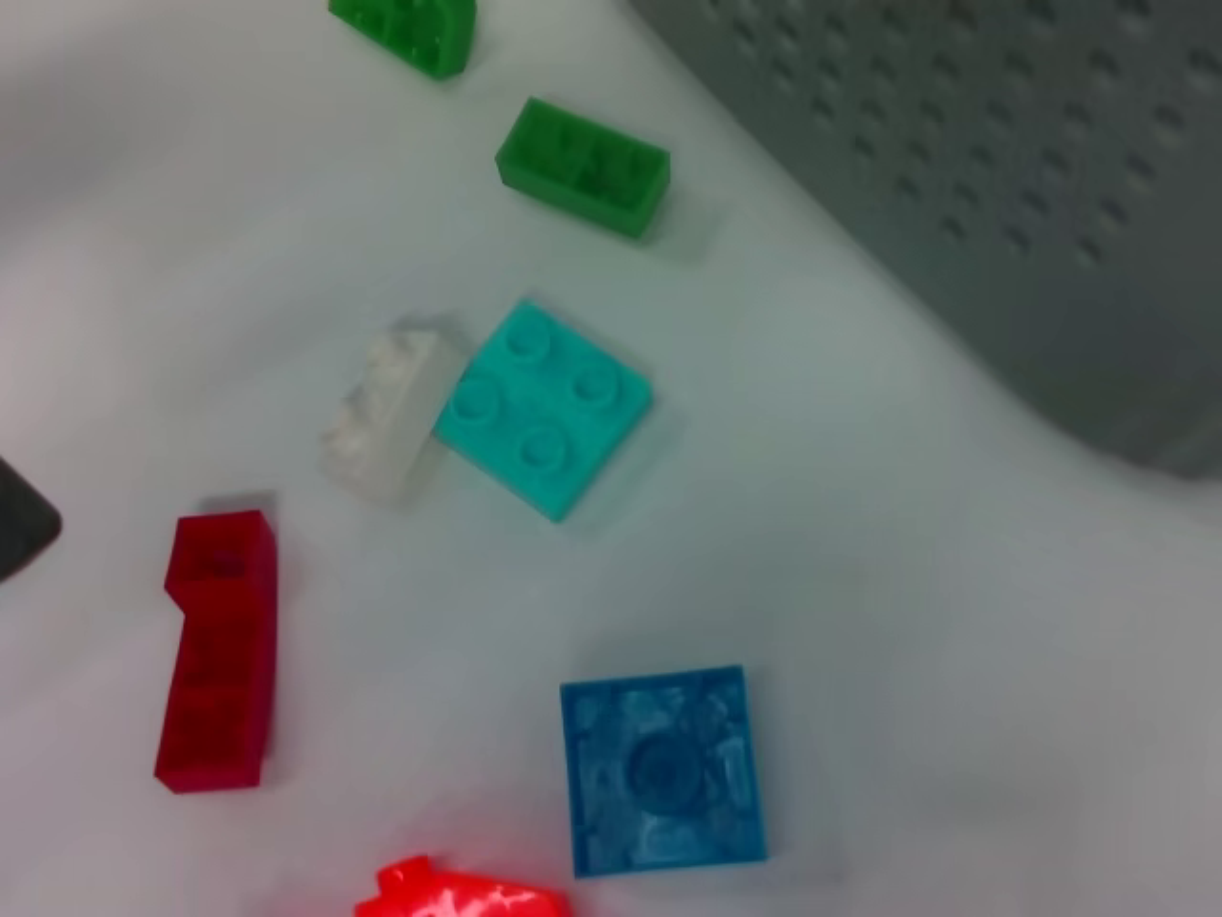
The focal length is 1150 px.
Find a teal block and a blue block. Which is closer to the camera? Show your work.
Teal block: at (545, 407), depth ≈ 21.9 cm
Blue block: at (661, 770), depth ≈ 19.4 cm
Comparison: 19.4 < 21.9
Answer: blue block
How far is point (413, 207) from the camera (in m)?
0.244
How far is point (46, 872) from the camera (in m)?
0.205
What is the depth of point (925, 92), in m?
0.164
